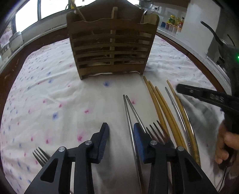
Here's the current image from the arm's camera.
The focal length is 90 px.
The picture puts pixel (164,121) at a depth of 14.0 cm.
The distance from the camera to the slatted wooden utensil holder at (112,47) is 14.7 cm.
Comparing how far pixel (76,64) and pixel (156,33) are from the camera, the farther is pixel (156,33).
The estimated depth of pixel (177,144) from the camera is 11.8 cm.
Seen from the camera, pixel (109,48) lies at a depth of 15.0 cm.
